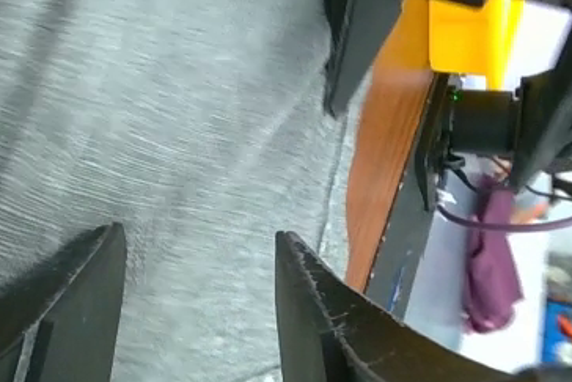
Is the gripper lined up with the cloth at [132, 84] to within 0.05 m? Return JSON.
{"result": true}
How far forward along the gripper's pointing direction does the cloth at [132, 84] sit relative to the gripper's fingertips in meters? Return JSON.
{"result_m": 0.04}
